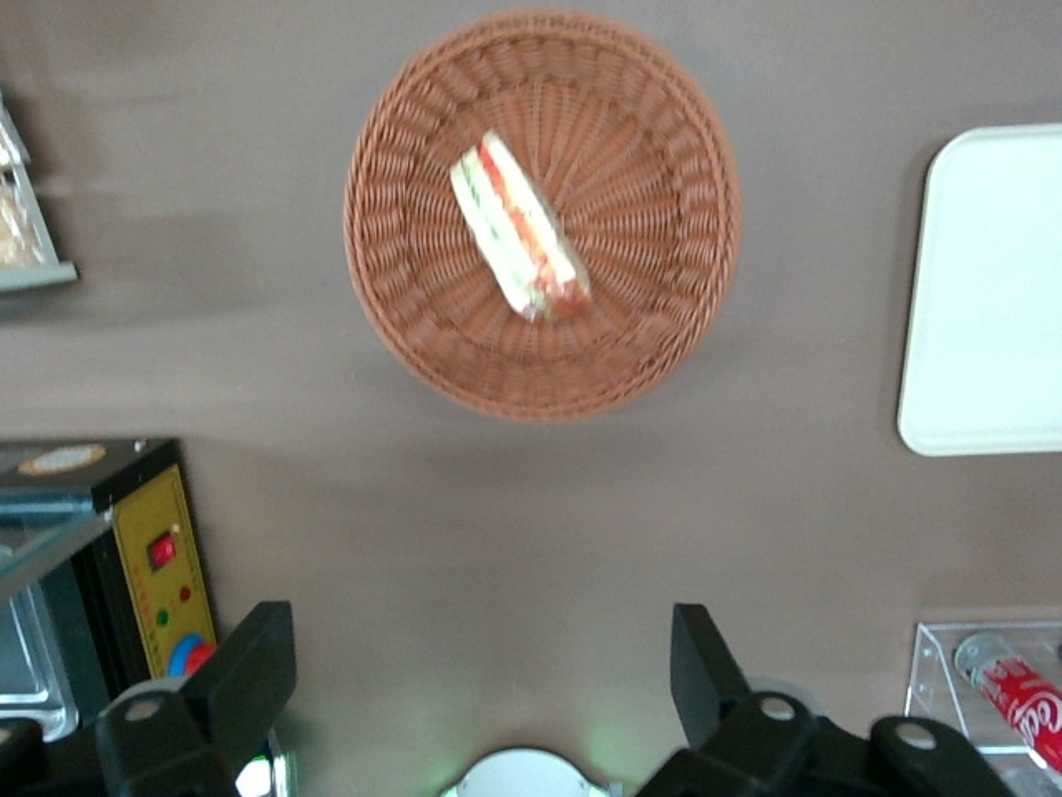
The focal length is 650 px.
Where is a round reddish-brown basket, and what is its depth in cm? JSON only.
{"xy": [384, 249], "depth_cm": 50.3}
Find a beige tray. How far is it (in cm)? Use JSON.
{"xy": [988, 291], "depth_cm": 53.0}
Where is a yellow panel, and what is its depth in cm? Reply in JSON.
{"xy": [158, 581], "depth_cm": 54.4}
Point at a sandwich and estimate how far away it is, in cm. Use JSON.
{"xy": [520, 229], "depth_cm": 42.8}
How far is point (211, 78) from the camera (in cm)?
50.1
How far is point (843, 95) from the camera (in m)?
0.492
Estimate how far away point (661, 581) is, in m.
0.617
